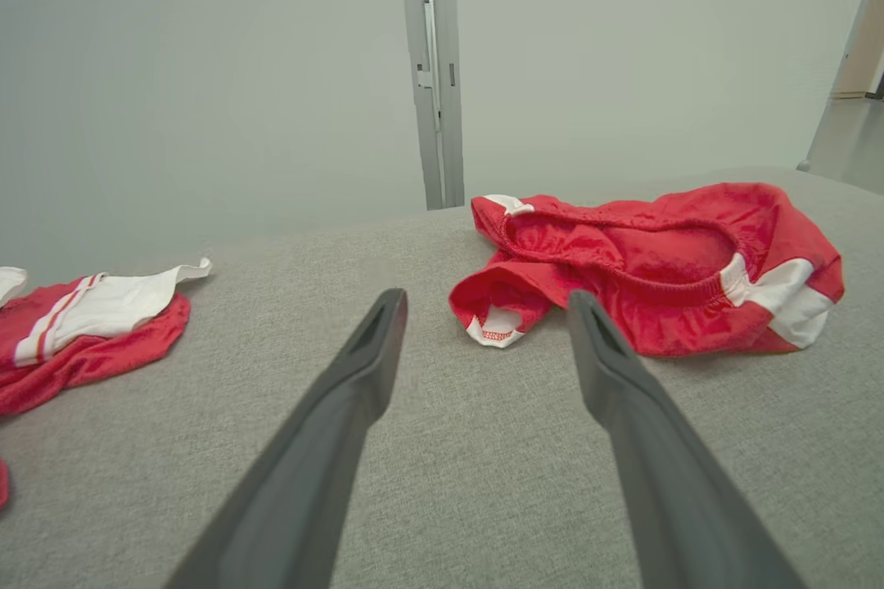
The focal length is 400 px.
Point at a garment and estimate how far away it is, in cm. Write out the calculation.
Pixel: (708, 267)
Endpoints: (461, 280), (841, 263)
Apparent span = √((841 − 461)² + (280 − 263)²) = 380 px
True span ≈ 24.1 cm
Distance = focal length × true span ÷ apparent span = 400 × 24.1 ÷ 380 = 25.4 cm
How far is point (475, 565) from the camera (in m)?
0.168
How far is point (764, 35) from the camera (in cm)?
82.1
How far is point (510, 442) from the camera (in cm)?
21.0
